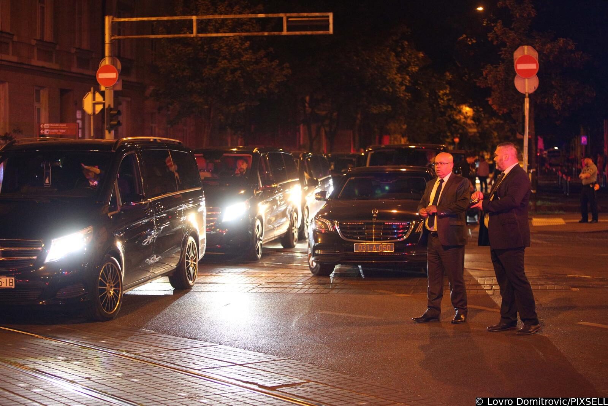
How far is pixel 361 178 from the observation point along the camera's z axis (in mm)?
14523

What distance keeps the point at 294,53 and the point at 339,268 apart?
25.2 metres

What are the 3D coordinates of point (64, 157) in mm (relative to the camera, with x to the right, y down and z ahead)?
(-2711, -517, 10570)

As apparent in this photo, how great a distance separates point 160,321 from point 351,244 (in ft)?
12.8

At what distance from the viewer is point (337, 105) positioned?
41.9m

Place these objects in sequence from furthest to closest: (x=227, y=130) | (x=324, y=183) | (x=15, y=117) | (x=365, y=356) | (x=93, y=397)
(x=227, y=130) → (x=15, y=117) → (x=324, y=183) → (x=365, y=356) → (x=93, y=397)

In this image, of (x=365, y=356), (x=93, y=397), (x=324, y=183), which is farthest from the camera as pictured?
(x=324, y=183)

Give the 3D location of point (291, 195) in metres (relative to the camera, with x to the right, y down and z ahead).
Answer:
(-0.25, -0.14, 18.22)

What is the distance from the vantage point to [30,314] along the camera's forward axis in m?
10.0

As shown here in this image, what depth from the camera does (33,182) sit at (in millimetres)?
10469

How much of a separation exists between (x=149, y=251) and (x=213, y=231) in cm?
457

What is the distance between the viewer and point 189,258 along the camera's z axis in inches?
481

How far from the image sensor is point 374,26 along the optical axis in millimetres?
41219

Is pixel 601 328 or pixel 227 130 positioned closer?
pixel 601 328

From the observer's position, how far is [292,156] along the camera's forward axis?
1934 centimetres

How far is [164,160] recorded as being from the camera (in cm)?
1172

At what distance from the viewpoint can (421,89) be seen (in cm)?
4788

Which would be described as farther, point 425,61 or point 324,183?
point 425,61

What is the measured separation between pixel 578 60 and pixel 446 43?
18.1 meters

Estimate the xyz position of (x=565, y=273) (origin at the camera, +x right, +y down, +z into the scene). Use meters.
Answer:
(3.80, 1.03, 13.56)

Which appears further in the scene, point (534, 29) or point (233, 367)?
point (534, 29)

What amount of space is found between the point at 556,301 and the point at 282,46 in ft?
93.4

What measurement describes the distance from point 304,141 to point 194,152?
44.9 meters
